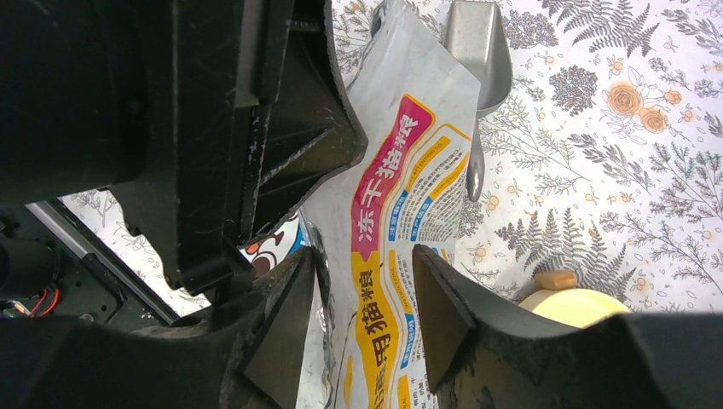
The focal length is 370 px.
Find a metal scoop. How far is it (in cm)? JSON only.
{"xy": [475, 42], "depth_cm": 44.0}
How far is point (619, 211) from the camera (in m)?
0.413
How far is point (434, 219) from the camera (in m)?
0.272
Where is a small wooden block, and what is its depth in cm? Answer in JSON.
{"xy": [551, 280], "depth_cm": 36.4}
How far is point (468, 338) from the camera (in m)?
0.070
